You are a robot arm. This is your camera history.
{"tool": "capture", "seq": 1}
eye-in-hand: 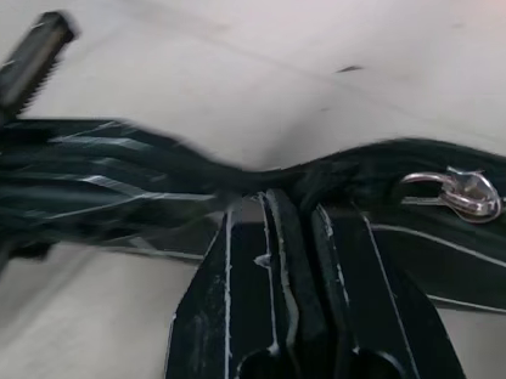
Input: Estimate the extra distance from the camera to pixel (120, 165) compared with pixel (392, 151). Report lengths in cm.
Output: 2.4
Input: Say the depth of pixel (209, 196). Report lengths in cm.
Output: 10.3
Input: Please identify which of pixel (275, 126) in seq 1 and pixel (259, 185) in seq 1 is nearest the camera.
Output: pixel (259, 185) in seq 1
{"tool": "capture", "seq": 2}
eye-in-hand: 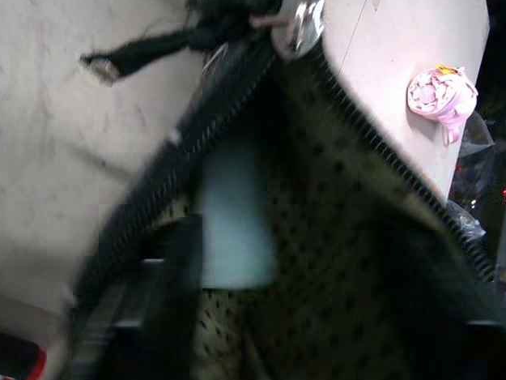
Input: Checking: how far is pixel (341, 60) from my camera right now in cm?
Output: 25.6
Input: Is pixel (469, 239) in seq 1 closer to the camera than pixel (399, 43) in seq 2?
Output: yes
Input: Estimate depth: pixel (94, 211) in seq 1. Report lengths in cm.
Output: 11.9
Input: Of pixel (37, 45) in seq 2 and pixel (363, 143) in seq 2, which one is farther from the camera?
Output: pixel (37, 45) in seq 2
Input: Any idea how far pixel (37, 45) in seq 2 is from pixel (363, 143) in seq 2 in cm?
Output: 12.0
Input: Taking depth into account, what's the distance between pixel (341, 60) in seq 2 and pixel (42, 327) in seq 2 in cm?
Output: 25.8
